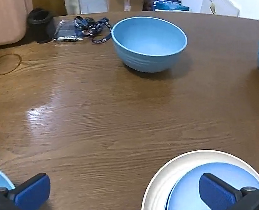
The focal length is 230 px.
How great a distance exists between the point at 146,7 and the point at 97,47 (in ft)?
5.925

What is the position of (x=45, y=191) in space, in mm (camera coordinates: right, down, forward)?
(-50, 51, 126)

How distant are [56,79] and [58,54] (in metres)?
0.087

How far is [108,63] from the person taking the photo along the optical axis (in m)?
0.505

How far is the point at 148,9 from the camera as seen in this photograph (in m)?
2.142

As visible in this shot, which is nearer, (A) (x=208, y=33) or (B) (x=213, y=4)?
(A) (x=208, y=33)

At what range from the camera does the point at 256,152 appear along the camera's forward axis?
37.4 centimetres

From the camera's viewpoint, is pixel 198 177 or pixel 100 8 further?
pixel 100 8

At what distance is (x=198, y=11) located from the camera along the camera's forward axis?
5.651 feet

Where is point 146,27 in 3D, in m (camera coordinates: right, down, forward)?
(0.039, -0.177, 0.515)

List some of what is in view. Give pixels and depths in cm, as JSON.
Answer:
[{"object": "lanyard", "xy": [92, 27], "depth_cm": 57.0}, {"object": "white plate", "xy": [158, 184], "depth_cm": 30.6}, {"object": "brown wooden table", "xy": [95, 109], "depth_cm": 41.6}, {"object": "light blue plate", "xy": [189, 200], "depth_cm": 27.8}]

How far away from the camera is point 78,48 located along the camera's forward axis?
0.540 meters

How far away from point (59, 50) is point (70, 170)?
1.019 ft

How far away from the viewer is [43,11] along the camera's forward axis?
0.537 meters

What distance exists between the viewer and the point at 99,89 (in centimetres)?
45.0

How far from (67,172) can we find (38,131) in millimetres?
94

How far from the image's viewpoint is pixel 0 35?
1.636 feet
